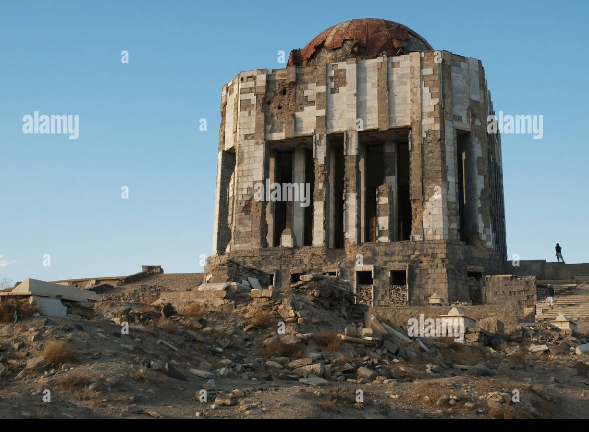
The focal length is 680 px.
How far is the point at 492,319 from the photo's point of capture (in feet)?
65.3

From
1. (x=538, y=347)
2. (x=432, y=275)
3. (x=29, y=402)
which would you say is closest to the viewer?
(x=29, y=402)

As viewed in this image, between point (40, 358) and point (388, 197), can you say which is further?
point (388, 197)

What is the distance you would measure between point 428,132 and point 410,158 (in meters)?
1.49

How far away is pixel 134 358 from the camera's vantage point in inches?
510

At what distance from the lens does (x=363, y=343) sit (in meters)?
15.8

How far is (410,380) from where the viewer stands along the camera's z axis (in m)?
13.7

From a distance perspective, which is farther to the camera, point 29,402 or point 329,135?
point 329,135

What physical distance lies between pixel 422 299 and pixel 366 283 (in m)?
3.13

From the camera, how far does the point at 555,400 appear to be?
12530 millimetres

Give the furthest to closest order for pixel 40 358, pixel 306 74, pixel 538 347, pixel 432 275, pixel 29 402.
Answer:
pixel 306 74
pixel 432 275
pixel 538 347
pixel 40 358
pixel 29 402

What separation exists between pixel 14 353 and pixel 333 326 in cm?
785

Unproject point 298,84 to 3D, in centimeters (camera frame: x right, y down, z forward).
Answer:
(20, -680, 3505)

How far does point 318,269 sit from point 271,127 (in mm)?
8277

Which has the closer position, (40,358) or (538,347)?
(40,358)

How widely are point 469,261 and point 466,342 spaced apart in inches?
503

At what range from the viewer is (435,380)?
42.5 feet

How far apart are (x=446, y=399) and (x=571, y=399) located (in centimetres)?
307

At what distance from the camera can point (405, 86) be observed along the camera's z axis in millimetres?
33150

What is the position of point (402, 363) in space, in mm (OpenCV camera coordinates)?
(2411, 3289, 15127)

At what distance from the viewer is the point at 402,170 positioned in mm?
37497

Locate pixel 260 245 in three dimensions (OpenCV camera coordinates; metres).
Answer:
(-1.66, 1.47, 33.41)

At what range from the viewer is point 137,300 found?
28407 millimetres
